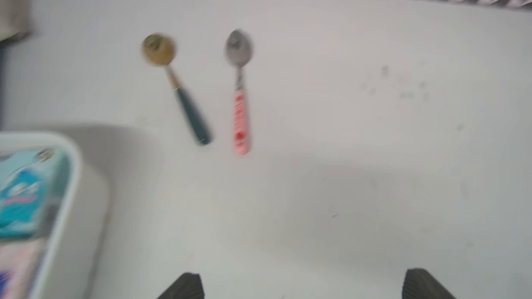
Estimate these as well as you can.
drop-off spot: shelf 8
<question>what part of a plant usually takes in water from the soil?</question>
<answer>the roots</answer>
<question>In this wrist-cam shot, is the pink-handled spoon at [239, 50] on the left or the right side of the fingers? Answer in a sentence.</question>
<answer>It's left for the pink-handled spoon at [239, 50].</answer>
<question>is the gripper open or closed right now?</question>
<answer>it's open, with a wide gap between the two fingers.</answer>
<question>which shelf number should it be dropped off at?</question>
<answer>it should go to shelf 8.</answer>
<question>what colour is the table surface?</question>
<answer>the table surface is white.</answer>
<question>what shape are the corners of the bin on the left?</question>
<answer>rounded</answer>
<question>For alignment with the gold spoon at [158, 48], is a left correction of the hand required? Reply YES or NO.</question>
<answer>YES</answer>
